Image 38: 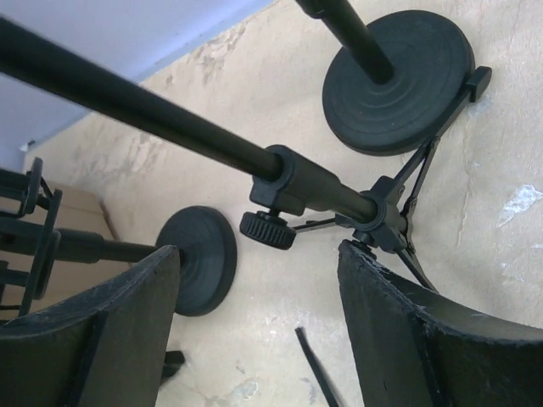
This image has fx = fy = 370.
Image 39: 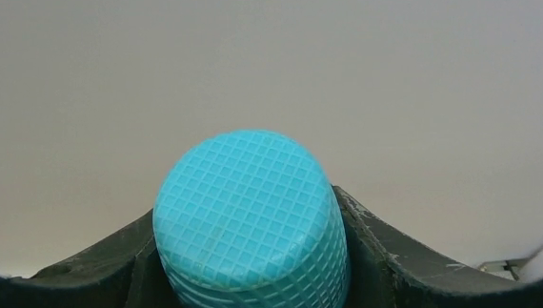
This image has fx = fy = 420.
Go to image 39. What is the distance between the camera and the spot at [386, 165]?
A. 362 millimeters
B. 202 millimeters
A
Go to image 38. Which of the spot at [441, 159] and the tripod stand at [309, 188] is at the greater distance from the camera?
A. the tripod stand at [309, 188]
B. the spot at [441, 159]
B
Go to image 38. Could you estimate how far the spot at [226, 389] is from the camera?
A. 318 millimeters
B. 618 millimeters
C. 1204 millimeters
A
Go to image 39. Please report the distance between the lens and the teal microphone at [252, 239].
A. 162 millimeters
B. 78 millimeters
B
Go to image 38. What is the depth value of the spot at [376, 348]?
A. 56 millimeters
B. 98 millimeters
B
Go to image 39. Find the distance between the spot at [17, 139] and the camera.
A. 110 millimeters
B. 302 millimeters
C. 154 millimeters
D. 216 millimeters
B
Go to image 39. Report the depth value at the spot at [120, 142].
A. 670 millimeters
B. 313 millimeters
B
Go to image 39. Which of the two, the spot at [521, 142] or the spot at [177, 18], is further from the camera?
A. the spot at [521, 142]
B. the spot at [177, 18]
A
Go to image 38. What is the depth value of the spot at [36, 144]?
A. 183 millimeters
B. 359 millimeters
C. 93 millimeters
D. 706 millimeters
D
